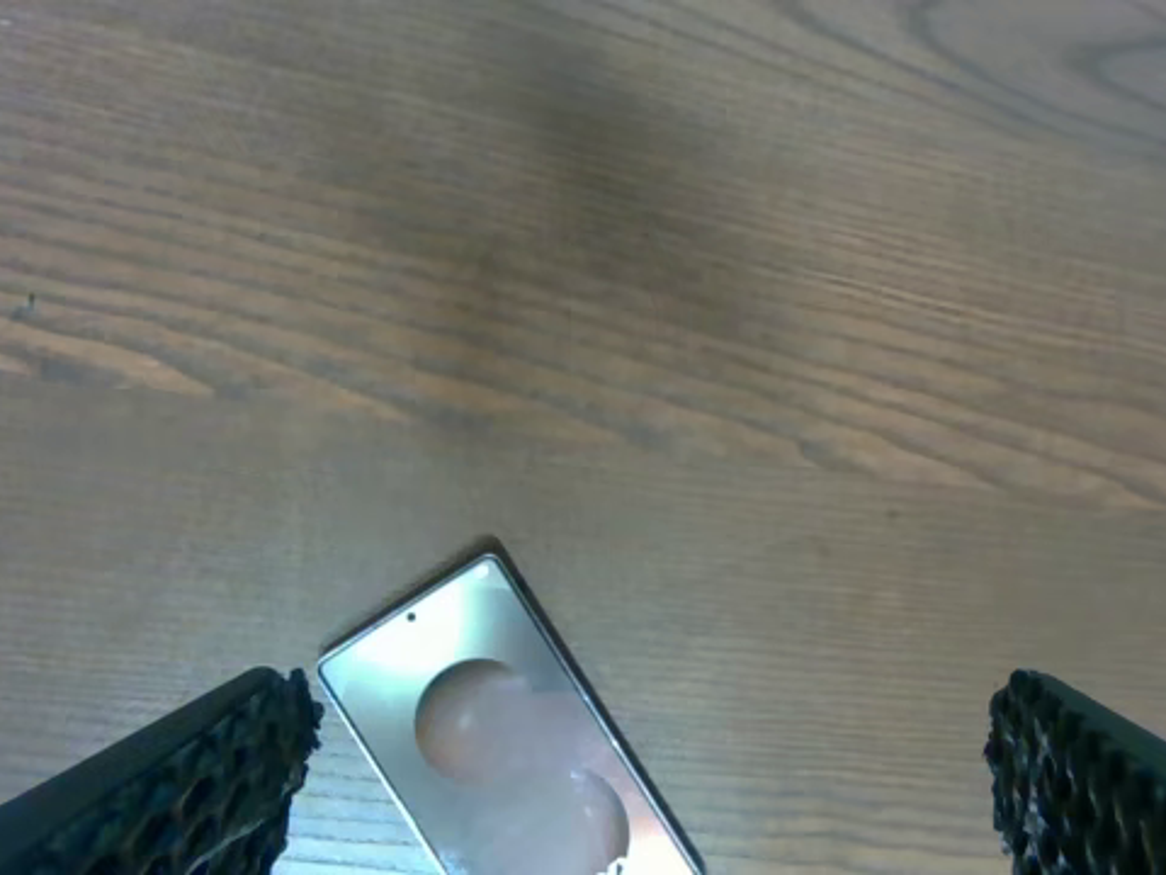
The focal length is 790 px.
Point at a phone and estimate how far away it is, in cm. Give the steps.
Position in the image: (457, 689)
Edges: (411, 822), (598, 704)
Apparent size = √((598 − 411)² + (822 − 704)²) = 221 px
Real size ≈ 8.0 cm
Distance from the camera = focal length × real size / apparent size = 790 × 8.0 / 221 = 28.6 cm
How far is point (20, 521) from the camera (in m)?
0.276
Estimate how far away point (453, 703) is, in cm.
29.5
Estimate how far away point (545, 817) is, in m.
0.300
